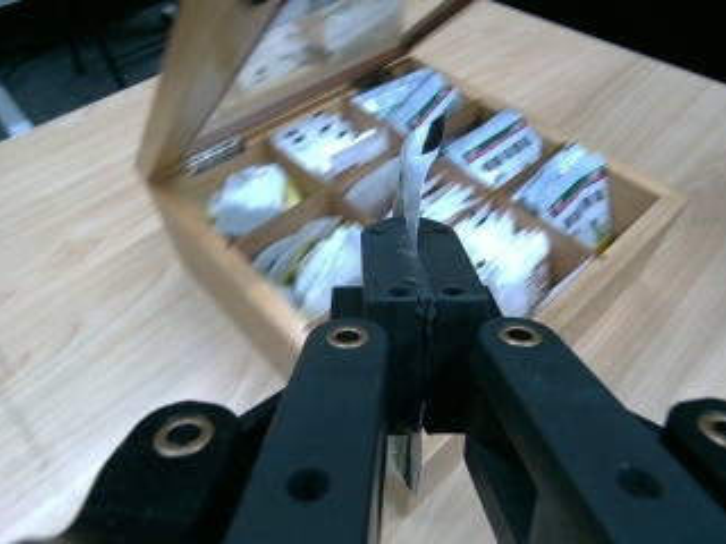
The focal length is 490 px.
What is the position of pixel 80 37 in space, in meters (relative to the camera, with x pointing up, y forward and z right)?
(0.922, 1.936, -1.108)

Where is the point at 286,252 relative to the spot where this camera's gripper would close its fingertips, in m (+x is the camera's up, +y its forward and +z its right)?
(0.012, 0.158, -0.053)

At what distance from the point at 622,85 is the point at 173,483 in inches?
22.25

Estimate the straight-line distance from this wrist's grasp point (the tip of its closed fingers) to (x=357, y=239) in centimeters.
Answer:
16.1

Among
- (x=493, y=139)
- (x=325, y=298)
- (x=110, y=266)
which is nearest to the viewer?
(x=325, y=298)

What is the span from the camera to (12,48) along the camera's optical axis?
185.0cm

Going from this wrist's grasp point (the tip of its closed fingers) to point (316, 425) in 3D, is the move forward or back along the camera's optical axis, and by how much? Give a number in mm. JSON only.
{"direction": "back", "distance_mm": 51}

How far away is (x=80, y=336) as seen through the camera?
315mm

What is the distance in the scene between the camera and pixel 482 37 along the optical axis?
0.560 metres

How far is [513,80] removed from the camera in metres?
0.502

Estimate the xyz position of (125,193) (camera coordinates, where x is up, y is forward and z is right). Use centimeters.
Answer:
(6.4, 40.2, -19.2)

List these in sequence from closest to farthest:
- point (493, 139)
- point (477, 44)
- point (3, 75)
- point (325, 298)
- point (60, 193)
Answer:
point (325, 298) → point (493, 139) → point (60, 193) → point (477, 44) → point (3, 75)

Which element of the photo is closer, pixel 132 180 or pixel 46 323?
pixel 46 323

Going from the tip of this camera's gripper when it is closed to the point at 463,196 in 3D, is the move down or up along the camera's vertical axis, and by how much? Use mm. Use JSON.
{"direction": "up", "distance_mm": 47}

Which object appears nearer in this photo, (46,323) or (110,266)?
(46,323)

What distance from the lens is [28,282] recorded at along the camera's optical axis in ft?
1.133

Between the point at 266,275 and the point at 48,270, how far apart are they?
0.195 m

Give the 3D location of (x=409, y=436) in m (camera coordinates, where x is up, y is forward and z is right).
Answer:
(-0.032, 0.095, 0.009)

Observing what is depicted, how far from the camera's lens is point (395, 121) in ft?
1.094

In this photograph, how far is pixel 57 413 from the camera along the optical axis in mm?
283

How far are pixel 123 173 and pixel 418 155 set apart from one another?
36.8 centimetres

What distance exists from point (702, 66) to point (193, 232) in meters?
0.637

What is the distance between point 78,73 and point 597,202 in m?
2.046

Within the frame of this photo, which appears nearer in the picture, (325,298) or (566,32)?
(325,298)

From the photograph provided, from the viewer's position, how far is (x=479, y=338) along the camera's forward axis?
80 millimetres

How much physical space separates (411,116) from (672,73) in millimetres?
348

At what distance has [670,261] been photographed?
34.7 cm
